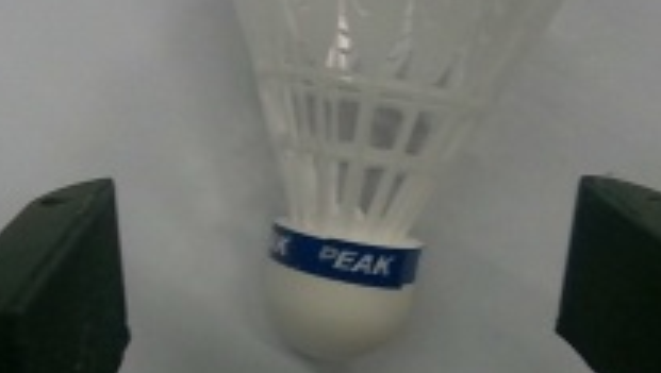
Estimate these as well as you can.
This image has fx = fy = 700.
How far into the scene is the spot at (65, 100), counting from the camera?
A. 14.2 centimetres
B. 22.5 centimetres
A
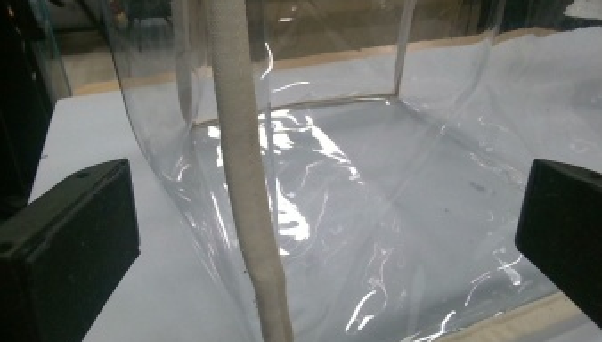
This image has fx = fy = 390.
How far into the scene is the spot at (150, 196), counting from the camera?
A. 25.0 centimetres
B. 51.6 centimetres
A
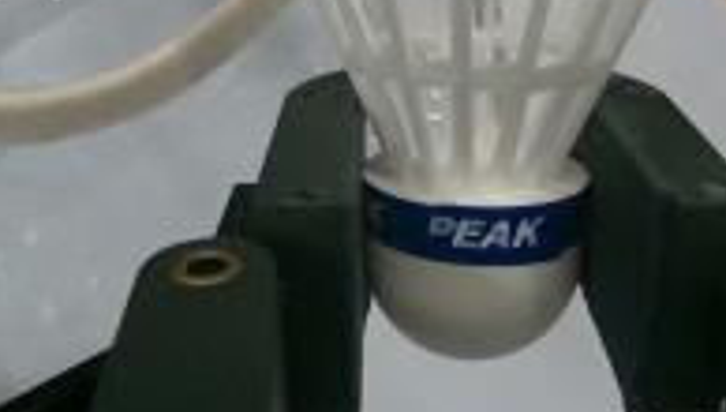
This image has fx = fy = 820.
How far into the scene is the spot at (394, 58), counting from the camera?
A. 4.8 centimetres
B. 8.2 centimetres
B
